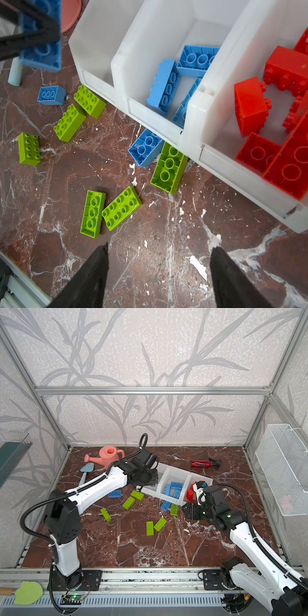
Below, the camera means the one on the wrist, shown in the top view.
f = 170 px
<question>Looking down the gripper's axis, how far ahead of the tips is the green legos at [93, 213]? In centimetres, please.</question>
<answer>15cm</answer>
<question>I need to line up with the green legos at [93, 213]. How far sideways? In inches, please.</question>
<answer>4in left</answer>
